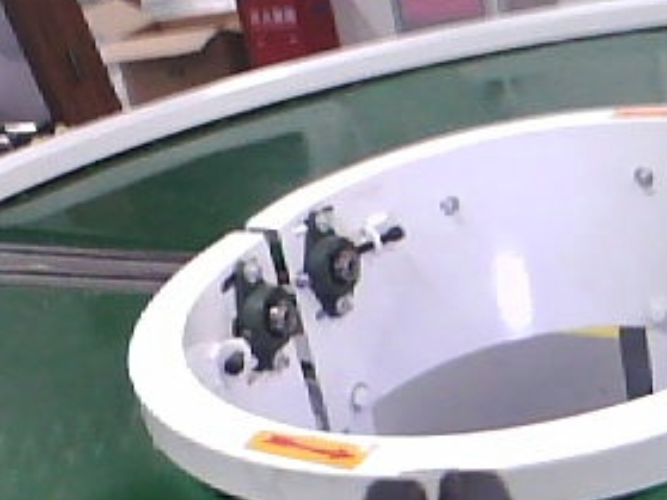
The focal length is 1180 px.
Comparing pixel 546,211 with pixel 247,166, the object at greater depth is pixel 247,166.
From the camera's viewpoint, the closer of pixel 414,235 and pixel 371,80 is pixel 414,235.
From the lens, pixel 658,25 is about 159 cm away.
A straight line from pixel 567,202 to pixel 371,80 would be 56 cm long.
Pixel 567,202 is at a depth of 117 cm.
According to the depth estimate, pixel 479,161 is 117 cm from the camera.
